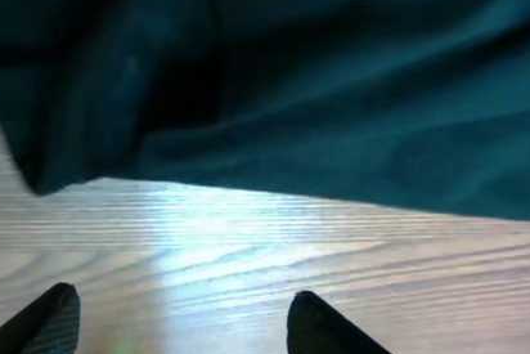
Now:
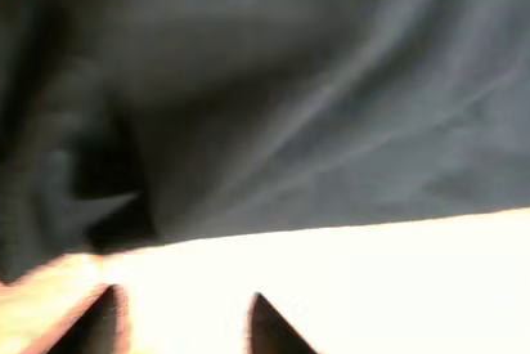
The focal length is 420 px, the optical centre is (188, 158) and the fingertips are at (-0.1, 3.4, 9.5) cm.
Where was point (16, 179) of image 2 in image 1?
[80, 78]
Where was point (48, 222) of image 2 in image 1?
[99, 133]
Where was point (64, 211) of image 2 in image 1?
[120, 124]
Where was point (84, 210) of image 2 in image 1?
[141, 127]
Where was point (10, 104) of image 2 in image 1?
out of view
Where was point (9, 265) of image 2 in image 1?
[45, 172]
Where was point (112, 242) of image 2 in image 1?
[157, 170]
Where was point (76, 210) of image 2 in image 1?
[133, 125]
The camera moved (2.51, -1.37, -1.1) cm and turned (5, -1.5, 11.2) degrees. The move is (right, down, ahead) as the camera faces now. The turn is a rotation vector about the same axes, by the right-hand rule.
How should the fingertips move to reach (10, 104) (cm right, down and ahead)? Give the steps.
Same point in image 1: out of view, so can't triangulate
Depth: about 15.0 cm
Right of the camera = (x - centre x) * depth / focal length = (10 - 188) * 15.0 / 420 = -6.4 cm
Down from the camera = (y - centre y) * depth / focal length = (104 - 158) * 15.0 / 420 = -1.9 cm
Offset = (right, down, depth) - fingertips = (-6.4, -1.9, 15.0) - (-0.1, 3.4, 9.5) = (-6.3, -5.3, 5.5) cm
Between the fingers? no
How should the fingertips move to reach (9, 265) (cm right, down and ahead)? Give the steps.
Same point in image 1: (45, 172)
Lens distortion: small
Corrected for the turn = (45, 172) rotated by (-5, 1.5, -11.2) degrees = (65, 235)
Parallax in x = 65 - 9 = 56 px
Pixels from centre = 65 - 188 = -123 px
Depth = (focal length * move right - pixels from centre * move ahead) / parallax = (420 * 2.51 - (-123) * (-1.1)) / 56 = (1054.2 - 135.3) / 56 = 918.9 / 56 = 16.4 cm
Right of the camera = (x - centre x) * depth / focal length = (9 - 188) * 16.4 / 420 = -7.0 cm
Down from the camera = (y - centre y) * depth / focal length = (265 - 158) * 16.4 / 420 = 4.2 cm
Offset = (right, down, depth) - fingertips = (-7.0, 4.2, 16.4) - (-0.1, 3.4, 9.5) = (-6.9, 0.8, 6.9) cm
Between the fingers? no
